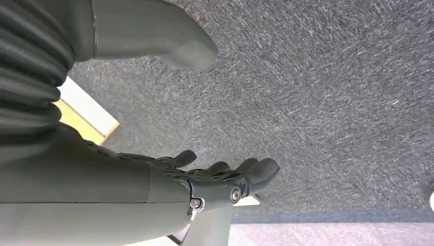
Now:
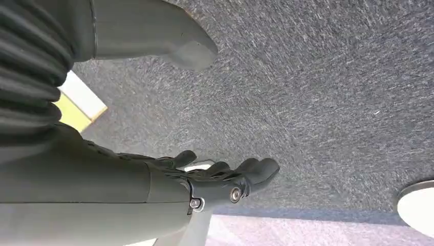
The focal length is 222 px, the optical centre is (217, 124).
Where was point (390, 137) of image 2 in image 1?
[413, 127]
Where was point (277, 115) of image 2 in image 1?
[290, 115]
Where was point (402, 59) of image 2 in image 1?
[418, 43]
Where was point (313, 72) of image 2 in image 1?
[323, 66]
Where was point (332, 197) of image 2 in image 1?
[356, 196]
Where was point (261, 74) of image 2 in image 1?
[270, 74]
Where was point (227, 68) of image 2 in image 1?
[234, 72]
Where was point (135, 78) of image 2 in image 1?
[144, 91]
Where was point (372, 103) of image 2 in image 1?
[389, 92]
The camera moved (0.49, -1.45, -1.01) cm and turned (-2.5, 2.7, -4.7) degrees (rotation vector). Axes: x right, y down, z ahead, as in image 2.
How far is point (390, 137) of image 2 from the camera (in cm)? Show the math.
Match in image 1: (413, 127)
Lens distortion: small
Corrected for the turn = (413, 127) rotated by (2.5, -2.7, 4.7) degrees = (394, 132)
Disparity in y = 132 - 137 = -5 px, too small to triangulate
Depth by eye ≈ 65.6 cm
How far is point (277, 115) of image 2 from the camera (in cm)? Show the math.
Match in image 1: (290, 115)
Lens distortion: small
Corrected for the turn = (290, 115) rotated by (2.5, -2.7, 4.7) degrees = (280, 111)
Disparity in y = 111 - 115 = -4 px, too small to triangulate
Depth by eye ≈ 79.1 cm
